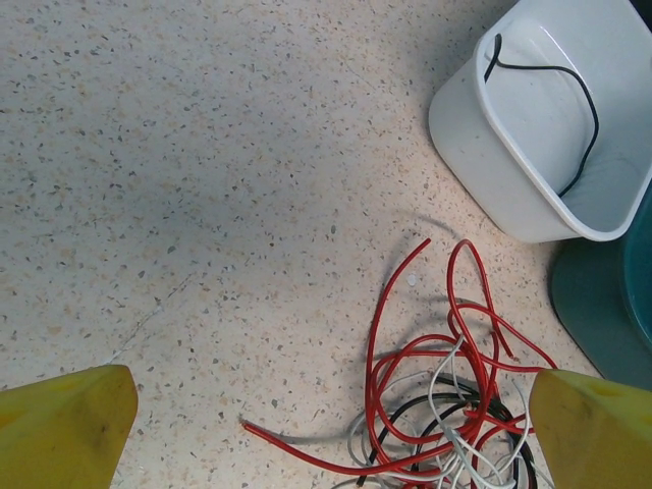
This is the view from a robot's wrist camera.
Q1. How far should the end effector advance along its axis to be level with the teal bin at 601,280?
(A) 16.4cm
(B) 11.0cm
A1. A

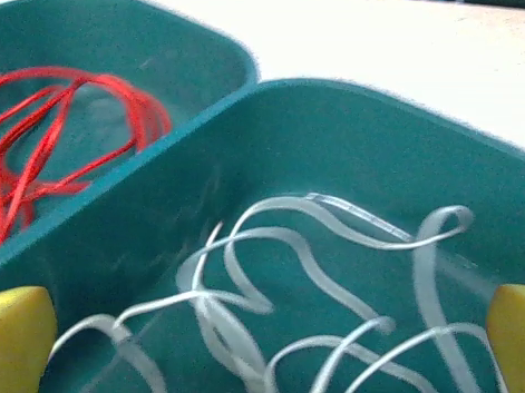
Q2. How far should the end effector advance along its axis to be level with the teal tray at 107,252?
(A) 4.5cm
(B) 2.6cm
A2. A

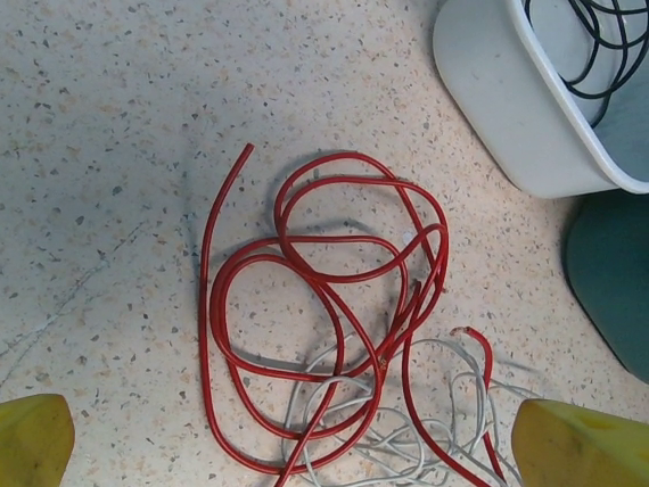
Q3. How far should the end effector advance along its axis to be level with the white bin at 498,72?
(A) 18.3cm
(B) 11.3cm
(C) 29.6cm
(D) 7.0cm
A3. A

